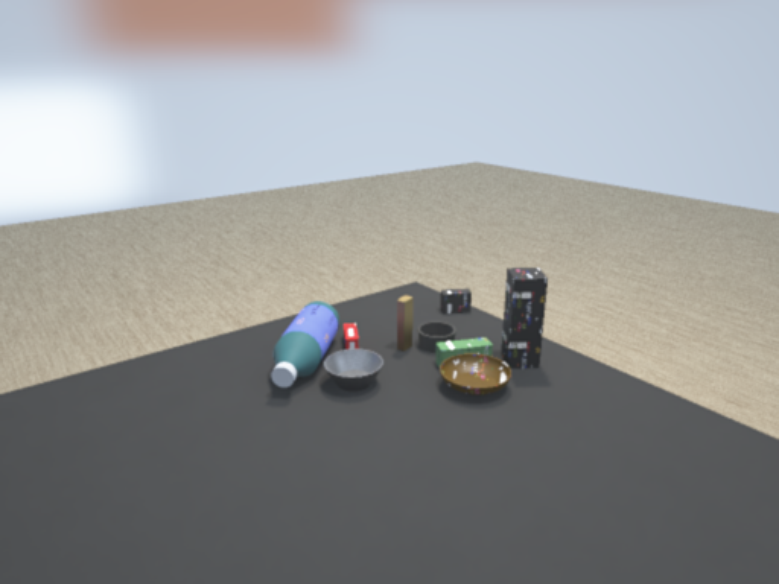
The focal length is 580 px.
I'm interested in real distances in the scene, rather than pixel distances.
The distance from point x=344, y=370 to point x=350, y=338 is 2.8 in.
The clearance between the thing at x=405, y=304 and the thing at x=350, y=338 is 2.3 in.
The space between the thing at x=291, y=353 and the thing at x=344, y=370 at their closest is 0.4 in.
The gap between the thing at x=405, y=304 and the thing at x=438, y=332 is 0.3 in.
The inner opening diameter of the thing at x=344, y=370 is 3.0 in.
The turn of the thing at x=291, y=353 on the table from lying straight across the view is 81°.
